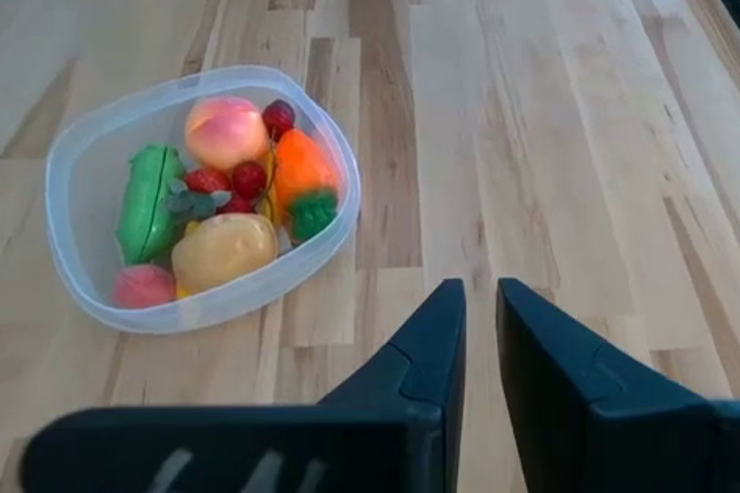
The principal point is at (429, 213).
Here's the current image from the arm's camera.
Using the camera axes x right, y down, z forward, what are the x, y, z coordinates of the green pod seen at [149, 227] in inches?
[-6.8, 0.3, 12.0]
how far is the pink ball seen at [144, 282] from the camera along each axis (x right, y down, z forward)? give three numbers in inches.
[-6.4, 1.5, 11.2]
